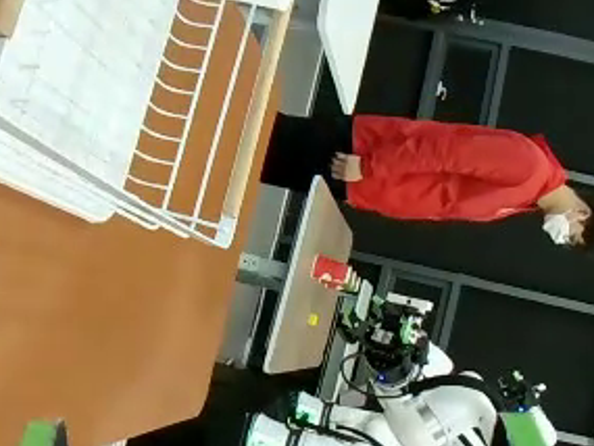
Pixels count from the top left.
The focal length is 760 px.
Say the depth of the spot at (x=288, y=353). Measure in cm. Close to 210.6 cm.
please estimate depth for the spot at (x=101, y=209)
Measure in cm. That's 69.3 cm.
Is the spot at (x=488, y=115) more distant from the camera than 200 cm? yes
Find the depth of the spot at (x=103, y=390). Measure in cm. It's about 81.1 cm away.
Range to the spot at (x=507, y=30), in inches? About 150.8 in.
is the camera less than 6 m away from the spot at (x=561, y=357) yes
